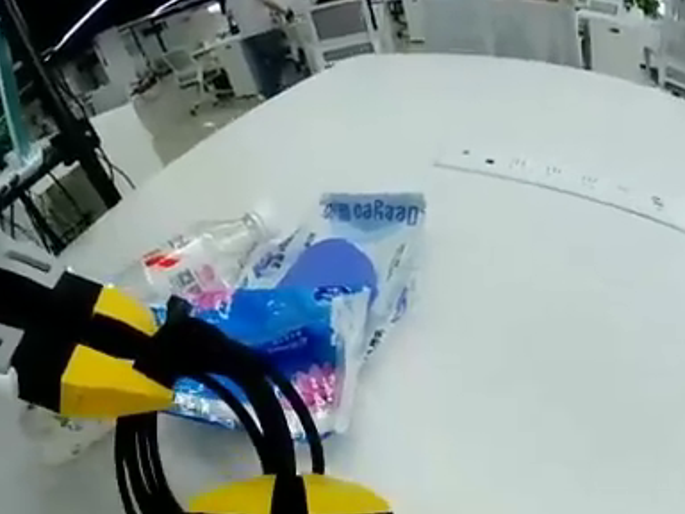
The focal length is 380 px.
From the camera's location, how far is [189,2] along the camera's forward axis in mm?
4107

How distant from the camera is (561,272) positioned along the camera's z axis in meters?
0.252

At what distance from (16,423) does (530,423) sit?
41.4cm

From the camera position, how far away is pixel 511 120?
1.534ft

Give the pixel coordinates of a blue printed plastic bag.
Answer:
(305, 309)

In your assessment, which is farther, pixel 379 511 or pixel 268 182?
pixel 268 182

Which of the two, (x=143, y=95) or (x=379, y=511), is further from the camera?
(x=143, y=95)

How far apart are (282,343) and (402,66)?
0.788 metres

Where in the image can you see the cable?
(198, 461)

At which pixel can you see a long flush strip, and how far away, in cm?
(564,175), 34.7 cm

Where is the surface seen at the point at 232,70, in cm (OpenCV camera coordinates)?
(-115.6, -218.7, 383.5)

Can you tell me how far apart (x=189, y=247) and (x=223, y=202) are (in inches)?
6.88

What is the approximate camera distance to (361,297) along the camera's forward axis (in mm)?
226

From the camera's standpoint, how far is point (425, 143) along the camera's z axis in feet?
1.462

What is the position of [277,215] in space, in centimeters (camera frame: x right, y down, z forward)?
(-6.6, -4.4, 38.2)

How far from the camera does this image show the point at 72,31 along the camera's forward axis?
359.8cm

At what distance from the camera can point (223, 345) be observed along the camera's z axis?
0.464 ft

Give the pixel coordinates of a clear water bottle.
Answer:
(198,256)

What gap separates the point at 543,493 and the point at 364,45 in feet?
9.569

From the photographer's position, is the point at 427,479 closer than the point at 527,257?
Yes

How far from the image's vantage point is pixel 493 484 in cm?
15.4
